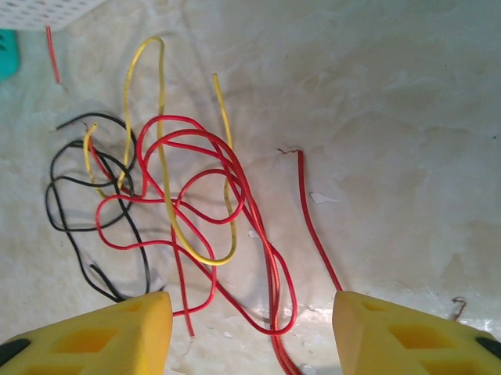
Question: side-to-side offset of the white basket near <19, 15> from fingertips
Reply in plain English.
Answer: Centering the tool tip on the white basket near <19, 15> calls for a sideways translation of 174 mm left.

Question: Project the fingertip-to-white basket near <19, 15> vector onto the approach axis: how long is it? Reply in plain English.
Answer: Depth-wise, along the approach, the white basket near <19, 15> lies in front of the fingers by 197 mm.

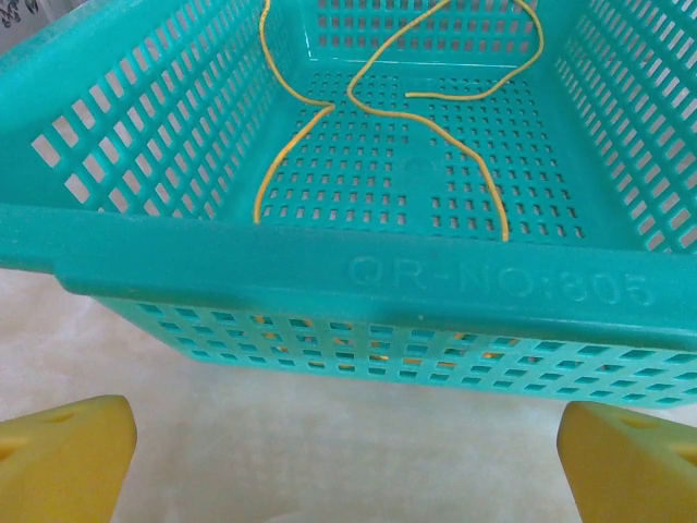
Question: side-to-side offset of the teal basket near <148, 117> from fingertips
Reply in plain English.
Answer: Centering the tool tip on the teal basket near <148, 117> calls for a sideways translation of 78 mm left.

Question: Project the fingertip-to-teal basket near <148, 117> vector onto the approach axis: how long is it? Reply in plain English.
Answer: Depth-wise, along the approach, the teal basket near <148, 117> lies in front of the fingers by 108 mm.

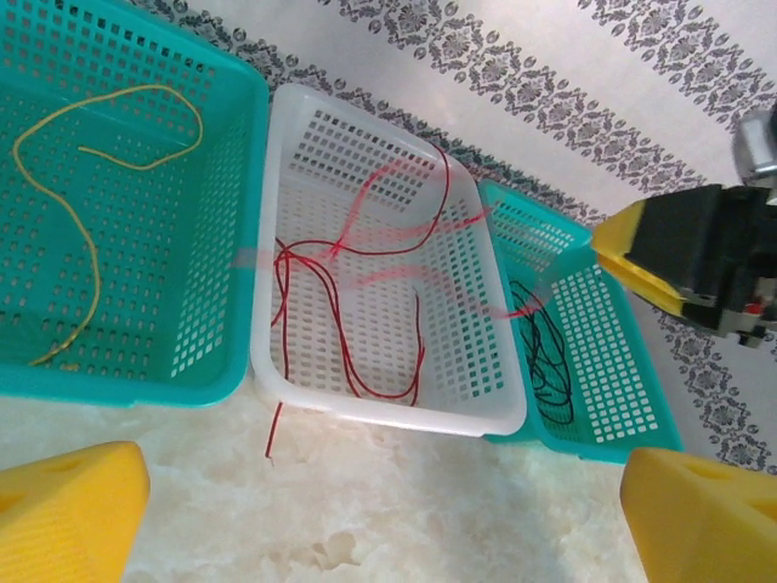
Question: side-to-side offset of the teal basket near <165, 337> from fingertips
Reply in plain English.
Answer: Centering the tool tip on the teal basket near <165, 337> calls for a sideways translation of 179 mm left.

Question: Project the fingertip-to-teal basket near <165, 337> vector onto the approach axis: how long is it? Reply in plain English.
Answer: Depth-wise, along the approach, the teal basket near <165, 337> lies in front of the fingers by 266 mm.

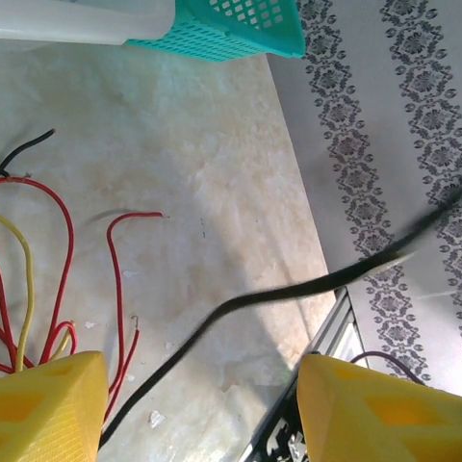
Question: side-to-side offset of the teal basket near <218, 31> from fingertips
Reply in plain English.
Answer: Centering the tool tip on the teal basket near <218, 31> calls for a sideways translation of 11 mm right.

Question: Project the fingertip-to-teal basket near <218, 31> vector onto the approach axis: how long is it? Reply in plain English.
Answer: Depth-wise, along the approach, the teal basket near <218, 31> lies in front of the fingers by 253 mm.

